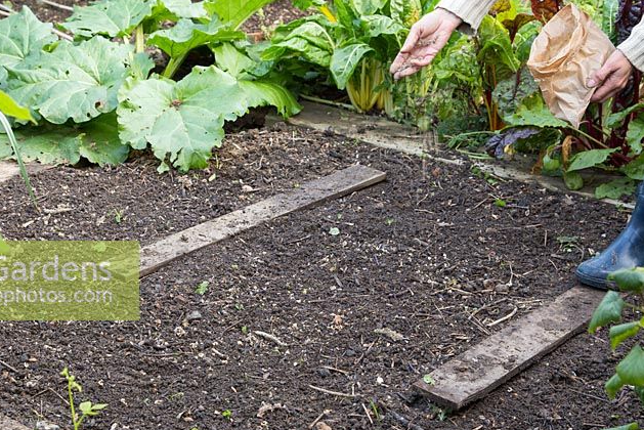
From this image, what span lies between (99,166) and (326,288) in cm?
125

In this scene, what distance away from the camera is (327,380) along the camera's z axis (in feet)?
7.62

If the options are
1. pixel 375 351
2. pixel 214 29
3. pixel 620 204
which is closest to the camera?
pixel 375 351

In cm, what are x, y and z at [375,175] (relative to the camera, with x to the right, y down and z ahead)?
(20, -15, 352)

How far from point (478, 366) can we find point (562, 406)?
23cm

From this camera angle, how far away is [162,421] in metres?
2.15

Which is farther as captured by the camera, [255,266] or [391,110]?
[391,110]

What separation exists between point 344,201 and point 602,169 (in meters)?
1.00

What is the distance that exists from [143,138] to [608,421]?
2.05 m

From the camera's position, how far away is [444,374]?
2302 mm

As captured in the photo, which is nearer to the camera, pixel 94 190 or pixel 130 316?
pixel 130 316

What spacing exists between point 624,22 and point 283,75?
1.53 m

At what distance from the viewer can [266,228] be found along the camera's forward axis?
10.2 feet

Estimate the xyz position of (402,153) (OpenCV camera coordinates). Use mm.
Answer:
(329, -252, 3793)

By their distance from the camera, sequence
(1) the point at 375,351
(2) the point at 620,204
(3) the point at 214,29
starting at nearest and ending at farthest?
(1) the point at 375,351 → (2) the point at 620,204 → (3) the point at 214,29

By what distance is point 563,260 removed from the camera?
2.97 metres

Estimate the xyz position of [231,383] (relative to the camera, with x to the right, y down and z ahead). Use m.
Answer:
(-0.22, 0.42, 2.30)

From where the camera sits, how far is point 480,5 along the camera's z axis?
8.98ft

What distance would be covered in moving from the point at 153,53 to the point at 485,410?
2.79 meters

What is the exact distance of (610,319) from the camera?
1322 millimetres

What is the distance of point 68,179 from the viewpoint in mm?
3421

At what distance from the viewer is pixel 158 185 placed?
343cm

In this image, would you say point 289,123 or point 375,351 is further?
point 289,123
